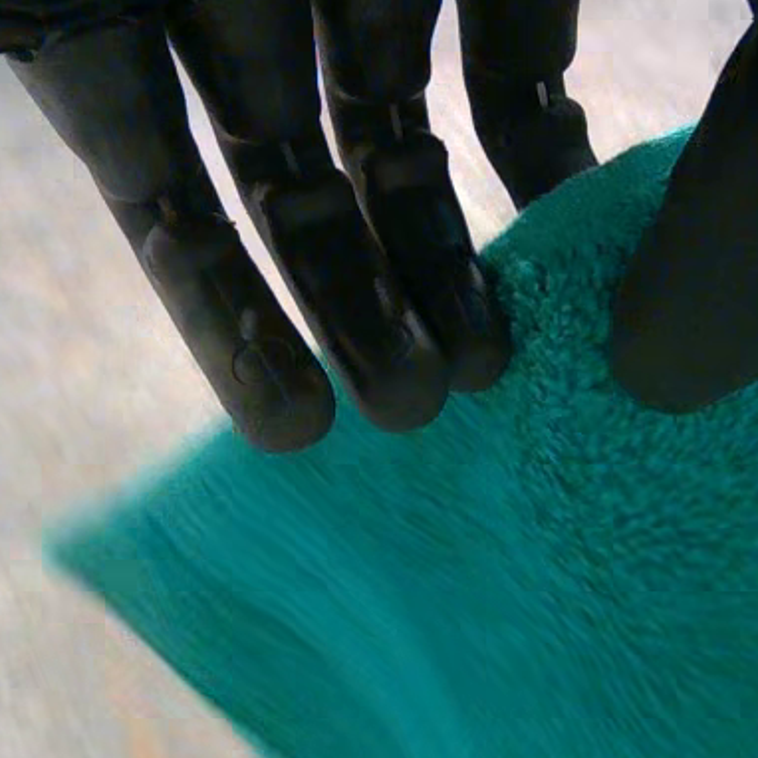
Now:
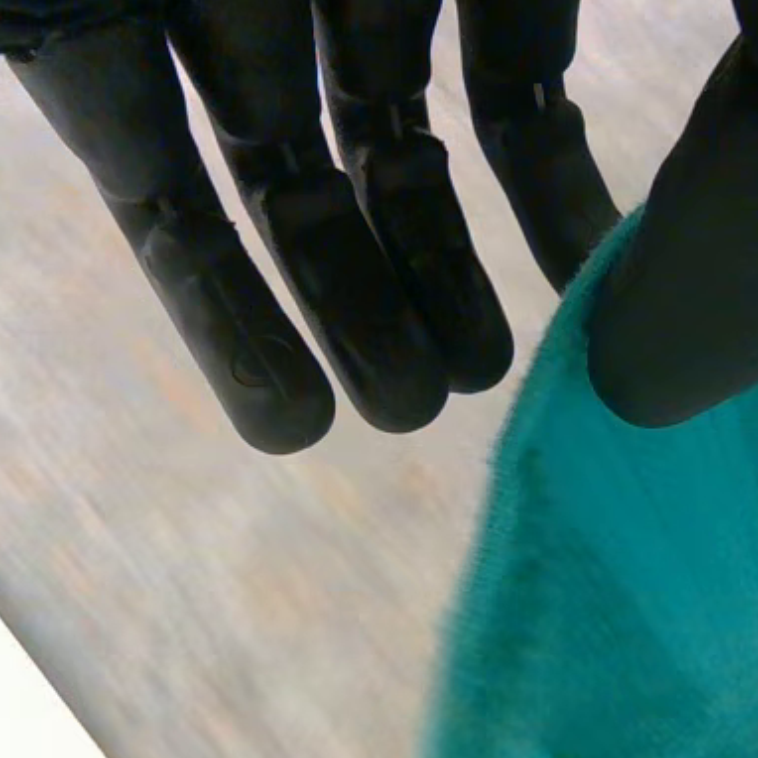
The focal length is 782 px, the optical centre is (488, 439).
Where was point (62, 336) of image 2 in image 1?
[28, 608]
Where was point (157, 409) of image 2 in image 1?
[97, 721]
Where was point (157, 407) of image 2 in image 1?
[98, 719]
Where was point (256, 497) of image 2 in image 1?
out of view
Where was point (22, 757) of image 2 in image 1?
out of view
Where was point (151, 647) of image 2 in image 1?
out of view
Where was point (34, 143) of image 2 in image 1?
[85, 402]
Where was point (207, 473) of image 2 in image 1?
out of view
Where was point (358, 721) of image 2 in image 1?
out of view
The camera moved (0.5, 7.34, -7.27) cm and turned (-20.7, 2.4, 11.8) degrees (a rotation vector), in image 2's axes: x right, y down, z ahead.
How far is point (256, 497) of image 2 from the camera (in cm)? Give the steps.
Same point in image 1: out of view, so can't triangulate
Depth by eye ~ 61.9 cm
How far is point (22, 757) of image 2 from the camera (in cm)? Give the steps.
Same point in image 1: out of view, so can't triangulate
Depth by eye ~ 54.0 cm
